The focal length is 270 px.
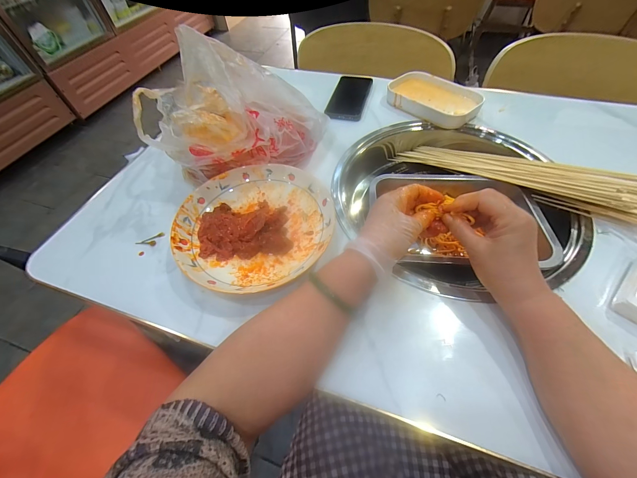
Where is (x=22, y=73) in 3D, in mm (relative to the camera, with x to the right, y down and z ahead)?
(-1922, -1071, 1774)

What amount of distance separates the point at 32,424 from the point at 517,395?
0.850m

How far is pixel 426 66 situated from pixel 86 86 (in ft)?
8.276

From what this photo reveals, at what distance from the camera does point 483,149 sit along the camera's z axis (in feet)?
1.811

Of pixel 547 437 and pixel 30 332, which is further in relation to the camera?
pixel 30 332

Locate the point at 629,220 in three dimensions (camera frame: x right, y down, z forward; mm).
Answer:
(441, -27, 387)

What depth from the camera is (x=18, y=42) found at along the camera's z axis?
167.2 centimetres

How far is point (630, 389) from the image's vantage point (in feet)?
0.757

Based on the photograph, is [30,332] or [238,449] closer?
[238,449]

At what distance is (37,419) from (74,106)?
2.321 metres

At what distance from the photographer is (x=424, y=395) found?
0.949 feet

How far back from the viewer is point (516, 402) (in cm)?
28.3

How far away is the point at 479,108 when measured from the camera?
22.42 inches

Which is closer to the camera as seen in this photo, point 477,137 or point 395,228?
point 395,228

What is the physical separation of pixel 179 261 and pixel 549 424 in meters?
0.445

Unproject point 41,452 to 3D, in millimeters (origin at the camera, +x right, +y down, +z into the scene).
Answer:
(-549, 424, 542)

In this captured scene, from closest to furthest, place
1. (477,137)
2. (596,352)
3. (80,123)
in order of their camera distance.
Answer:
(596,352), (477,137), (80,123)

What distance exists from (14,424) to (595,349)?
93.9 cm

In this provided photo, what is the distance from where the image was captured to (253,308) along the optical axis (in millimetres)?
361

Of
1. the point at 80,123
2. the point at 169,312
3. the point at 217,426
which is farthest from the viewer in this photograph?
the point at 80,123

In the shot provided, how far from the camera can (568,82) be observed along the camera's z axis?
0.695m

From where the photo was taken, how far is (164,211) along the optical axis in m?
0.467

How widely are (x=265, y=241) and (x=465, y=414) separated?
1.001 ft
